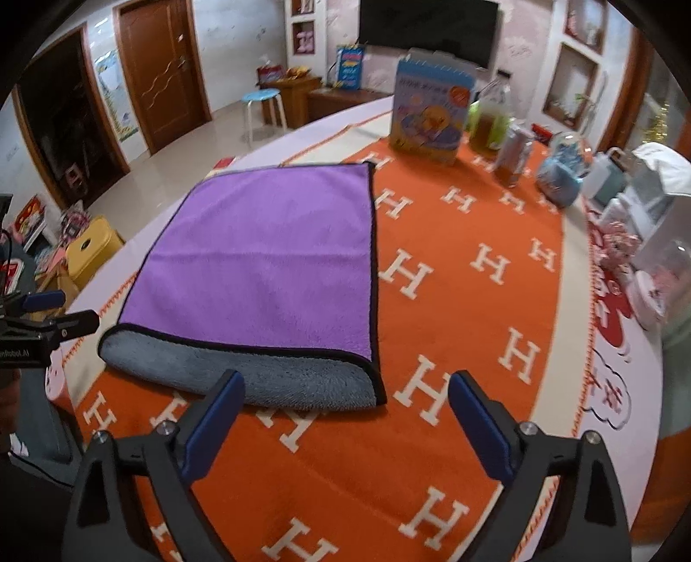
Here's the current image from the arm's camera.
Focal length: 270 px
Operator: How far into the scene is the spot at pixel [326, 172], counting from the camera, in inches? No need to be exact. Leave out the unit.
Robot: 14
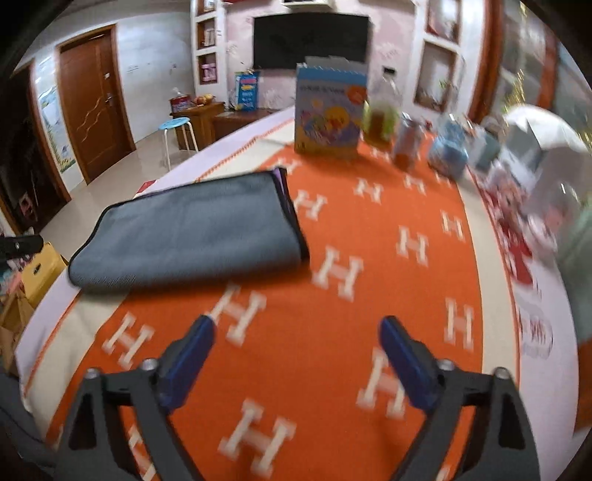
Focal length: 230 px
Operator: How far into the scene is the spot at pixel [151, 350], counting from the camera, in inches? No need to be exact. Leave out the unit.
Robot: 6
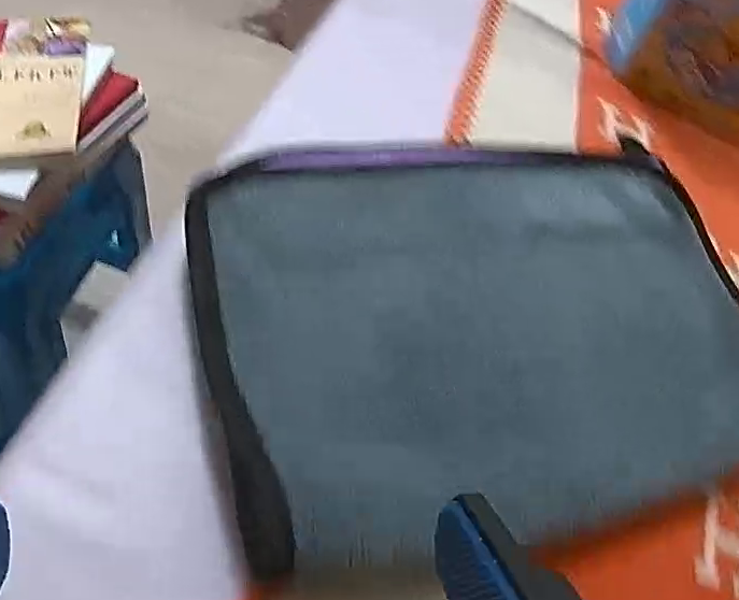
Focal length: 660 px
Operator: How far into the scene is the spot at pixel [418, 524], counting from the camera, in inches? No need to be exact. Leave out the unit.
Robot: 8
